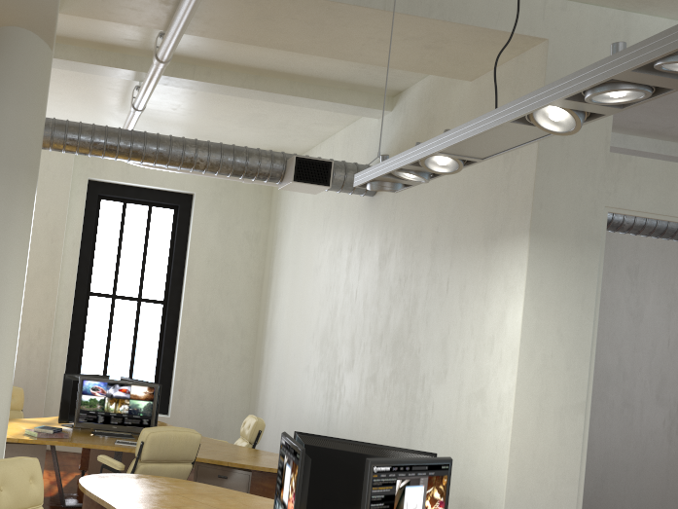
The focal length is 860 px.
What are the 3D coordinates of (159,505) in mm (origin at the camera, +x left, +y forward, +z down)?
(1060, 5017, 1506)

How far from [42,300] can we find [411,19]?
7.26 meters

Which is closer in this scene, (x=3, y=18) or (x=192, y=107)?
(x=3, y=18)

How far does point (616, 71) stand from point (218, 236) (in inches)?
379

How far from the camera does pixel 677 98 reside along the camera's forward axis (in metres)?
8.73

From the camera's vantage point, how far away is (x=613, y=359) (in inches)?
512

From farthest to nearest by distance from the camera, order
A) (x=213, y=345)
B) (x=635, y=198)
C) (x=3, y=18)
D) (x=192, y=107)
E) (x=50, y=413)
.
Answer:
(x=213, y=345) > (x=50, y=413) > (x=192, y=107) > (x=635, y=198) > (x=3, y=18)

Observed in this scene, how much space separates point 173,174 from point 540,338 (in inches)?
292

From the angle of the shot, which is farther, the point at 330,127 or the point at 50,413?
the point at 50,413

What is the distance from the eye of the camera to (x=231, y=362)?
12624 millimetres

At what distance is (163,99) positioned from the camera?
968cm

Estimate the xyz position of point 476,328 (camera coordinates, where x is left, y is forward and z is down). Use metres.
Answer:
(-1.01, 6.91, 0.57)

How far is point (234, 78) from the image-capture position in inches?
337

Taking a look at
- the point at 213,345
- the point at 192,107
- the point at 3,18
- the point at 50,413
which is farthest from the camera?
the point at 213,345

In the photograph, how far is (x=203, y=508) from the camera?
5142mm

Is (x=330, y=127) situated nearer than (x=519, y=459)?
No

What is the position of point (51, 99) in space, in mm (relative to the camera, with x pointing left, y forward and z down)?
(3393, 9936, -1865)

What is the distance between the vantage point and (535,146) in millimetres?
6535

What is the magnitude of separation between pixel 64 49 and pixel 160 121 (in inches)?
105

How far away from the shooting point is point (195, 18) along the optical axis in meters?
6.44

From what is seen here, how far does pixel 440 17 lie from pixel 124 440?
4.62 meters

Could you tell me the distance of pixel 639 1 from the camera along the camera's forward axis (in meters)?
6.66

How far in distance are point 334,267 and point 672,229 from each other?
11.7 feet
